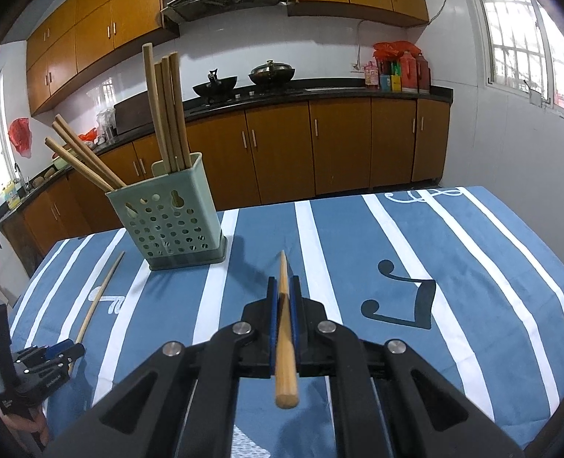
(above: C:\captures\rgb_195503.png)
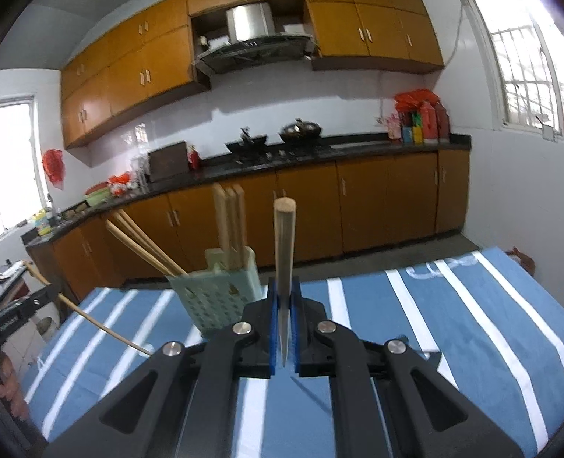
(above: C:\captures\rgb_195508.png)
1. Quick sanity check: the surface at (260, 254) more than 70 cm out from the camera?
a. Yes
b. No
a.
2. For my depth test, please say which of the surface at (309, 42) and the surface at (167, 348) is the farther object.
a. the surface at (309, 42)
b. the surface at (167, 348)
a.
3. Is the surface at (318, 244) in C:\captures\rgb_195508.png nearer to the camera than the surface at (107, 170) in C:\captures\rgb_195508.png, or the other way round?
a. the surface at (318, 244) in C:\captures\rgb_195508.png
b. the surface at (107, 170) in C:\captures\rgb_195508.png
a.
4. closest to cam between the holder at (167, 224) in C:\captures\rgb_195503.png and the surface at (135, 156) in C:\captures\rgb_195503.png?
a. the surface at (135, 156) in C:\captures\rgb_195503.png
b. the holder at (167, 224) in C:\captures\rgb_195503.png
b.
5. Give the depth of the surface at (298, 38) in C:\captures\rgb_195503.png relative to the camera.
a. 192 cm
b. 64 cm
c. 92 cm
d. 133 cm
d.
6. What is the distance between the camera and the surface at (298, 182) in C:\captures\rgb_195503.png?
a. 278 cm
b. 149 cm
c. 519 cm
b.
